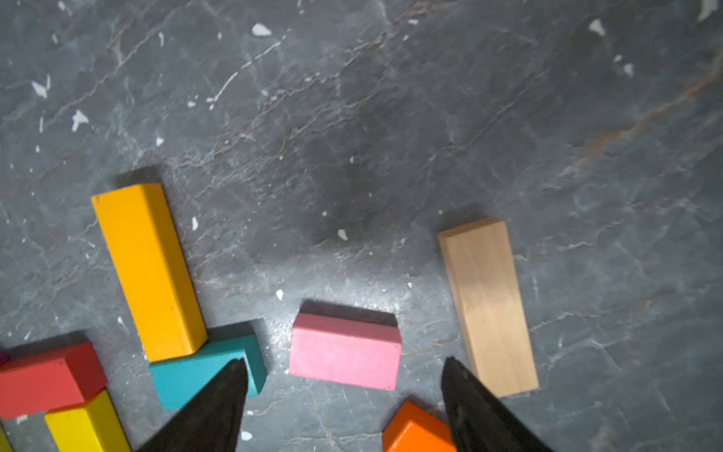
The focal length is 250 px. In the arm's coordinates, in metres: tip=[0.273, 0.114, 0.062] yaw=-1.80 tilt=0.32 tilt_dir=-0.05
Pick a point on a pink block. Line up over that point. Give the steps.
Pink block: pixel (347, 352)
Going straight down, the gripper lands at: (359, 303)
Offset right in the image ~ -0.006 m
Offset up in the image ~ -0.020 m
Image right, in the arm's axes = (cos(yaw), sin(yaw)) = (cos(-1.80), sin(-1.80)) = (-0.227, -0.974)
Image up, in the arm's axes = (-sin(yaw), cos(yaw)) = (0.974, -0.227)
Move = offset right * image right + offset up * image up = -0.006 * (-0.227, -0.974) + (-0.020) * (0.974, -0.227) = (-0.018, 0.010) m
New position = tip + move = (0.273, 0.114) + (-0.018, 0.010) = (0.255, 0.124) m
Distance to move = sqrt((-0.018)**2 + 0.010**2) = 0.021 m
Lined up already (within 0.02 m)? 0.021 >= 0.02, so no
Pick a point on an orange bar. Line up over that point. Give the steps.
Orange bar: pixel (415, 432)
Going straight down, the gripper lands at: (359, 303)
Offset right in the image ~ 0.033 m
Offset up in the image ~ -0.067 m
Image right, in the arm's axes = (cos(yaw), sin(yaw)) = (cos(-1.80), sin(-1.80)) = (-0.227, -0.974)
Image up, in the arm's axes = (-sin(yaw), cos(yaw)) = (0.974, -0.227)
Move = offset right * image right + offset up * image up = 0.033 * (-0.227, -0.974) + (-0.067) * (0.974, -0.227) = (-0.073, -0.017) m
New position = tip + move = (0.273, 0.114) + (-0.073, -0.017) = (0.200, 0.097) m
Distance to move = sqrt((-0.073)**2 + (-0.017)**2) = 0.075 m
Lined up already (within 0.02 m)? 0.075 >= 0.02, so no
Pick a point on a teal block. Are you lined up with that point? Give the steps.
Teal block: pixel (182, 375)
Going straight down, the gripper lands at: (359, 303)
Offset right in the image ~ -0.101 m
Offset up in the image ~ -0.036 m
Image right, in the arm's axes = (cos(yaw), sin(yaw)) = (cos(-1.80), sin(-1.80)) = (-0.227, -0.974)
Image up, in the arm's axes = (-sin(yaw), cos(yaw)) = (0.974, -0.227)
Move = offset right * image right + offset up * image up = -0.101 * (-0.227, -0.974) + (-0.036) * (0.974, -0.227) = (-0.012, 0.107) m
New position = tip + move = (0.273, 0.114) + (-0.012, 0.107) = (0.261, 0.221) m
Distance to move = sqrt((-0.012)**2 + 0.107**2) = 0.108 m
Lined up (within 0.02 m)? 0.108 >= 0.02, so no
